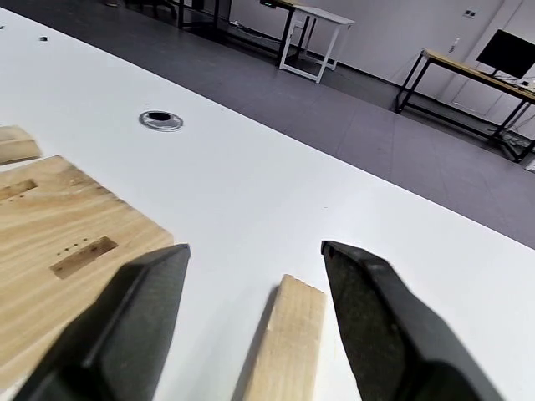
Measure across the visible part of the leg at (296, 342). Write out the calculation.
Actual span ≈ 3.6 cm
Edges: (261, 337), (321, 346)
Apparent span = √((321 − 261)² + (346 − 337)²) = 61 px
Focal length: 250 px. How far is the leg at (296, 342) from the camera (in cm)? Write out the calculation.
Distance from the camera = focal length × actual span ÷ apparent span = 250 × 3.6 ÷ 61 = 14.8 cm
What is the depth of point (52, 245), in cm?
16.8
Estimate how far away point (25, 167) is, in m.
0.212
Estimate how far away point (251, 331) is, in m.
0.177
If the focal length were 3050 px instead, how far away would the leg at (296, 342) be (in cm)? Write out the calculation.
Distance from the camera = focal length × actual span ÷ apparent span = 3050 × 3.6 ÷ 61 = 180.0 cm
